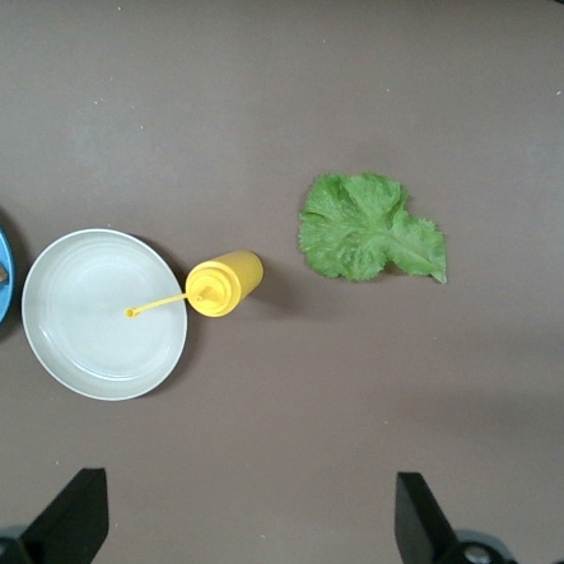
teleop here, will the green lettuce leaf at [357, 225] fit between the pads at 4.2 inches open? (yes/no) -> no
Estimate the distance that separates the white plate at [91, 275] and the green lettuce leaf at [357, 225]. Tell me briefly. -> It's about 12.1 inches.
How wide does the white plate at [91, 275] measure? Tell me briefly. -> roughly 7.5 inches
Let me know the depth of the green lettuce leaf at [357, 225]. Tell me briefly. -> Approximately 20.3 inches.
